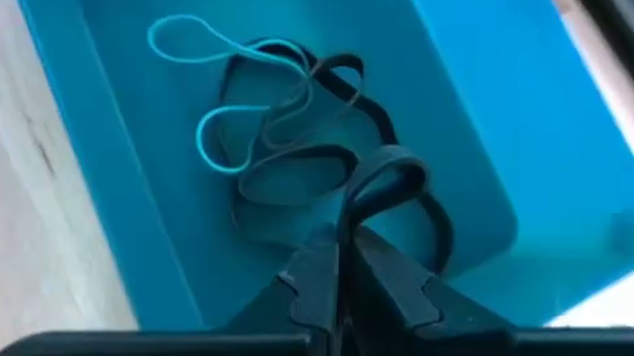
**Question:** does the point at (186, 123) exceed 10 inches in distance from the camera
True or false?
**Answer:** false

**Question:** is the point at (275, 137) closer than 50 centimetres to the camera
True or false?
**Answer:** true

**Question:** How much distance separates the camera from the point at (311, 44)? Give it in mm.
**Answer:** The camera is 217 millimetres from the point at (311, 44).

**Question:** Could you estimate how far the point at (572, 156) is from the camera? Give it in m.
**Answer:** 0.185 metres, roughly.

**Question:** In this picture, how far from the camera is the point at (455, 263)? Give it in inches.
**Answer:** Close to 8.2 inches.

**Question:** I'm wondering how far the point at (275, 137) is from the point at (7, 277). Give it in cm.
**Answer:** About 12.7 centimetres apart.

